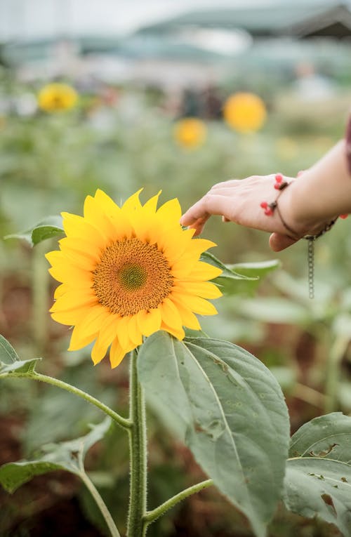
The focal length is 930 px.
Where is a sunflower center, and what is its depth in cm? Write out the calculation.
Position in the image: (132, 277)
Edges: (95, 291), (168, 262)
Span in pixels = √((168 − 95)² + (291 − 262)²) = 79 px
Real span ≈ 6.1 cm
Distance = focal length × real span ÷ span in pixels = 930 × 6.1 ÷ 79 = 71.8 cm
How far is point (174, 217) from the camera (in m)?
0.715
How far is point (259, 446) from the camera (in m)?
0.638
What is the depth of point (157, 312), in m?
0.697
